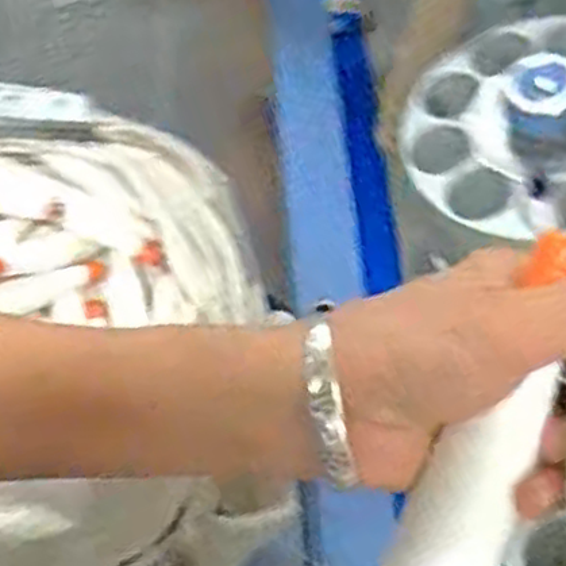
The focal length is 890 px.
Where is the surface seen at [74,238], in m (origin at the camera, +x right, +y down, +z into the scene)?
(-0.214, -0.045, 0.908)

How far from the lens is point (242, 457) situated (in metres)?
0.306

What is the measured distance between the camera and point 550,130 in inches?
30.09

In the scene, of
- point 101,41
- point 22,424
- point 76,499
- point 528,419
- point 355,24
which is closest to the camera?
point 528,419

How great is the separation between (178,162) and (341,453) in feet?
2.282

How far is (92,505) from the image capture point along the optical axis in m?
0.683

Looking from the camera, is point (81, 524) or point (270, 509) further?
point (270, 509)

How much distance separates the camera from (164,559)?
76.4cm

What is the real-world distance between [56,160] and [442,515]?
0.704 meters

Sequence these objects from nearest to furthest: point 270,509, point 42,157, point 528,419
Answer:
point 528,419 → point 270,509 → point 42,157

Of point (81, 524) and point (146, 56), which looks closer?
point (81, 524)

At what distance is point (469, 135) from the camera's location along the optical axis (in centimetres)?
80.7

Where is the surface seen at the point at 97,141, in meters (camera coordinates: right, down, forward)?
(-0.193, -0.147, 0.925)

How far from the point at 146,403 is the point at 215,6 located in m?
1.865

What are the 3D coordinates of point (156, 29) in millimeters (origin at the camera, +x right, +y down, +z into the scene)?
(-297, -591, 2088)

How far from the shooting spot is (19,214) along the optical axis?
878 millimetres

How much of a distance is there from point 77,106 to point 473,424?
717mm

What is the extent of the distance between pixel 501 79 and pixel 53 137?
1.457 ft

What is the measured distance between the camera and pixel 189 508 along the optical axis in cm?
75.6

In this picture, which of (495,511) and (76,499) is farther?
(76,499)

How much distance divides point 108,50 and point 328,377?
1.973 metres

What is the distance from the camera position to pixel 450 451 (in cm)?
28.9

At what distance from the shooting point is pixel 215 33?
208.5 cm
